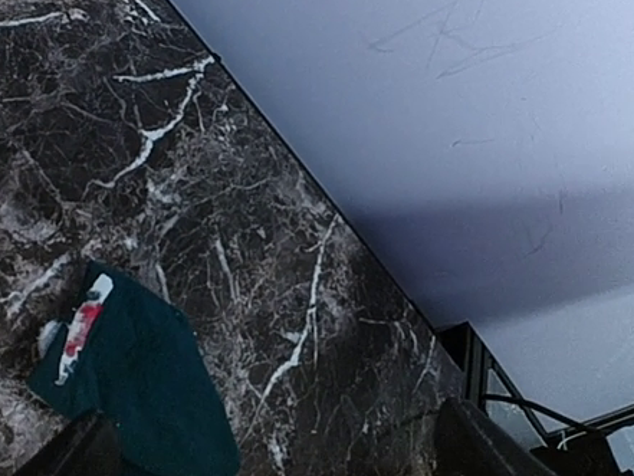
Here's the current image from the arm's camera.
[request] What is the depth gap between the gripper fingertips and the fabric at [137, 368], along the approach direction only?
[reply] 9.2cm
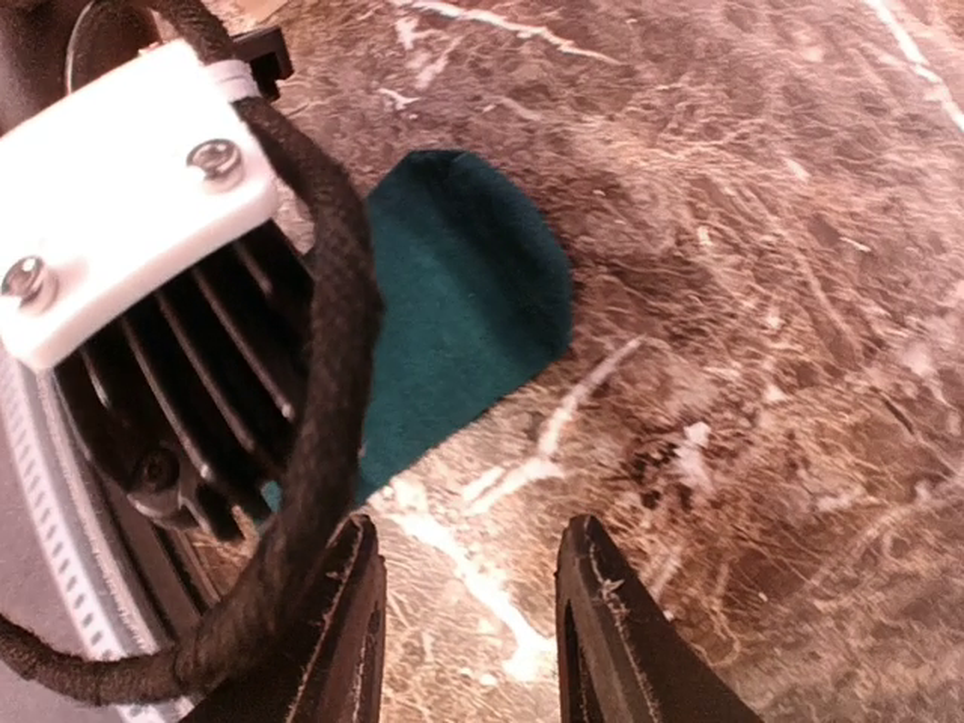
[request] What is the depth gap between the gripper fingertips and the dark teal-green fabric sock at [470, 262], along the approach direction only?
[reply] 9.7cm
